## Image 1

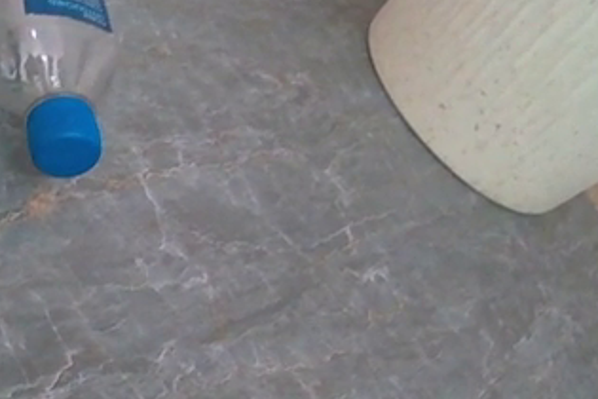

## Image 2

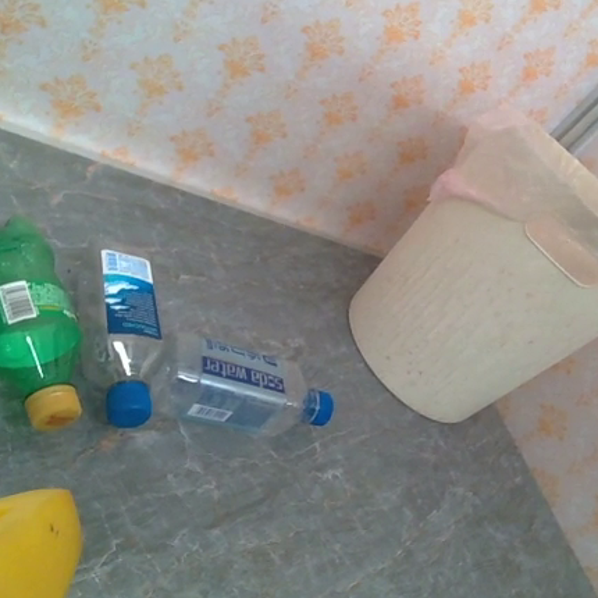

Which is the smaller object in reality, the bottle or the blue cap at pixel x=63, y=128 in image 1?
The blue cap.
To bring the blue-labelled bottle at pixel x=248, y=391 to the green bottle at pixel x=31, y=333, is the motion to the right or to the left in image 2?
Left.
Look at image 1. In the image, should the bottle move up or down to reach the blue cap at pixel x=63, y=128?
Down.
